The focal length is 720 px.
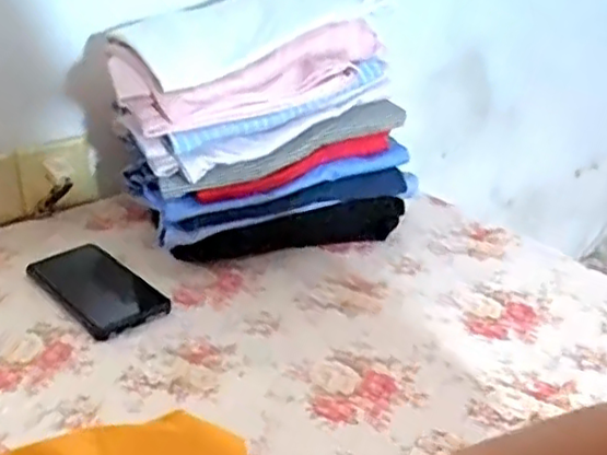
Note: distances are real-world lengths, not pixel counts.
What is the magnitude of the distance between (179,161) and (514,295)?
353 millimetres

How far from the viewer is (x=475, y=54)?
1.142m

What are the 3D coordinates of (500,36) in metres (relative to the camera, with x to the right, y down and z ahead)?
(0.288, -0.280, 1.053)

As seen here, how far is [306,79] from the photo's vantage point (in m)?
0.706

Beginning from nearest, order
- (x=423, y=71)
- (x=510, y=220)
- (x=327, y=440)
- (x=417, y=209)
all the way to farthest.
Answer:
(x=327, y=440) < (x=417, y=209) < (x=423, y=71) < (x=510, y=220)

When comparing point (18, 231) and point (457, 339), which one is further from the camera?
point (18, 231)

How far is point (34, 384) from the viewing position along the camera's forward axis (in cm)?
58.2

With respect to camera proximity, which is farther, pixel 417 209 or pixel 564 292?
pixel 417 209

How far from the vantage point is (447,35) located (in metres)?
1.107

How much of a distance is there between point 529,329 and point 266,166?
0.297 m

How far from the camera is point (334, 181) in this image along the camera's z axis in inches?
29.61

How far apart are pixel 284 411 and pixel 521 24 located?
26.70 inches

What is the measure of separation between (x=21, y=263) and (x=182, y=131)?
9.16 inches

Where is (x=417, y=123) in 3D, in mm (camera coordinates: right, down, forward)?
(227, -209, 1441)

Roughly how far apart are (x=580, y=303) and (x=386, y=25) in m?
0.624

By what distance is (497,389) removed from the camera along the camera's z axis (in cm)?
58.5

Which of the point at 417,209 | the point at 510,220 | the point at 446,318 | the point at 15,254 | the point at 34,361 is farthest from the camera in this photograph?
the point at 510,220

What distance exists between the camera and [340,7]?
2.312ft

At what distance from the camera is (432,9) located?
3.420ft

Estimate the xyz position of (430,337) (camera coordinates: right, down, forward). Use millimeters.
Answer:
(113, 98, 646)

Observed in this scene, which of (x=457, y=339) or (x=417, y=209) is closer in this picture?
(x=457, y=339)

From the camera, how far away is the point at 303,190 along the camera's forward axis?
0.748 metres

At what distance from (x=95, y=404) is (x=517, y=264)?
0.441m
